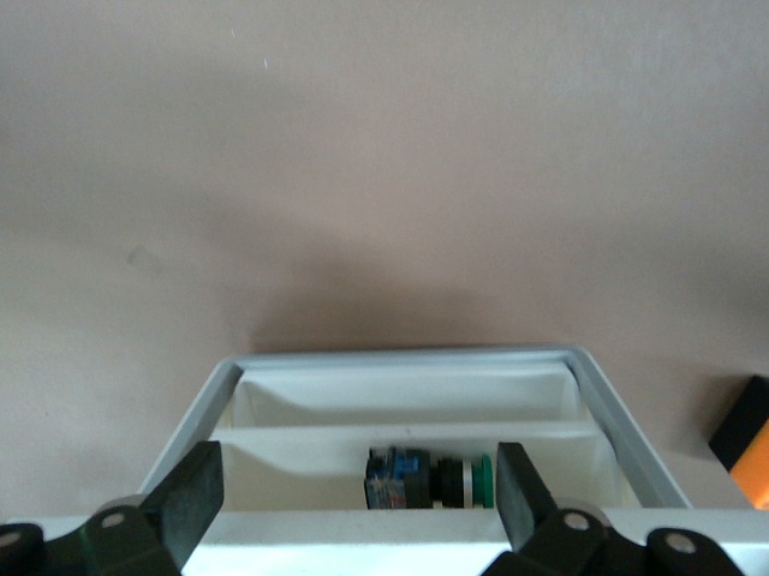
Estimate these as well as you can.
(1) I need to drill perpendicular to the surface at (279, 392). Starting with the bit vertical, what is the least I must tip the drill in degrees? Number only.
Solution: 7
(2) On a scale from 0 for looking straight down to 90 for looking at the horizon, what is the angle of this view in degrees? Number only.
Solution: 25
